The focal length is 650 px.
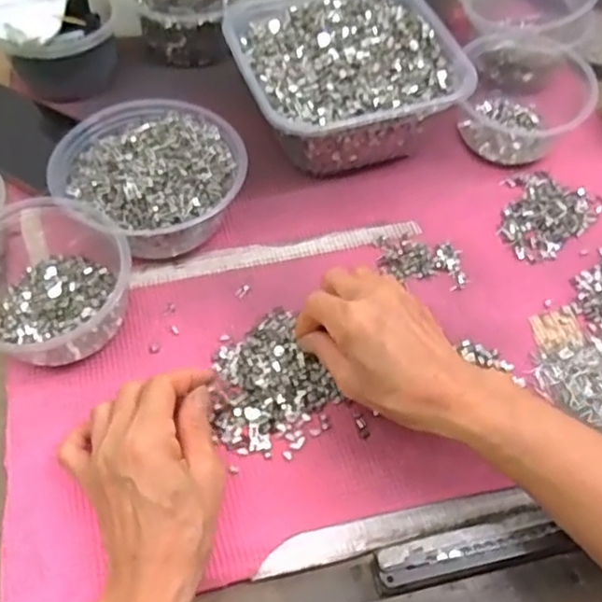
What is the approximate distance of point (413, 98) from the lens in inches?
20.05

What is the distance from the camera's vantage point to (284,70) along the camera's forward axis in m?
0.525

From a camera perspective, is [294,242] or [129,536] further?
[294,242]

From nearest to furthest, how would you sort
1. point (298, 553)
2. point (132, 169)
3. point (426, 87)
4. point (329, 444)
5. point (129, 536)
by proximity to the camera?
point (129, 536) → point (298, 553) → point (329, 444) → point (132, 169) → point (426, 87)

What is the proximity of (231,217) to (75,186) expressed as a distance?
0.117 m

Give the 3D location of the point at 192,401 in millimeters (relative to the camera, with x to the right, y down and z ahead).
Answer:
(-66, 61, 396)

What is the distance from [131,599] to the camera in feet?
1.065

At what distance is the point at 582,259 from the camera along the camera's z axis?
50.4cm

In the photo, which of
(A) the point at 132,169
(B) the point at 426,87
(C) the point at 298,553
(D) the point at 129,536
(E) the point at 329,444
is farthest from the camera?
(B) the point at 426,87

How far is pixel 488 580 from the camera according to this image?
38.5 centimetres

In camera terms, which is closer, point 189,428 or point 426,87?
point 189,428

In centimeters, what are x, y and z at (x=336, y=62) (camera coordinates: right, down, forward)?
(2.9, -19.3, 53.3)

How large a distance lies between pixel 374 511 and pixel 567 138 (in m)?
0.370

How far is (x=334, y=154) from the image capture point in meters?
0.519

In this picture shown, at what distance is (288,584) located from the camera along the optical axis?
375 millimetres

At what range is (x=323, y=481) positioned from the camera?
0.404 m

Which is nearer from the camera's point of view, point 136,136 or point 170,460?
point 170,460

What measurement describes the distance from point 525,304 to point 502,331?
0.032m

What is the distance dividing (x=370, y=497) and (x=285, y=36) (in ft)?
1.240

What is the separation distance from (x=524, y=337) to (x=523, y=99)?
10.15 inches

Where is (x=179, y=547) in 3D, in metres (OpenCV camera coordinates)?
(-0.063, 0.128, 0.334)

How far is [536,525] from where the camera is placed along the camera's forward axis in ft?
1.215

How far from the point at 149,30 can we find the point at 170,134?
182mm
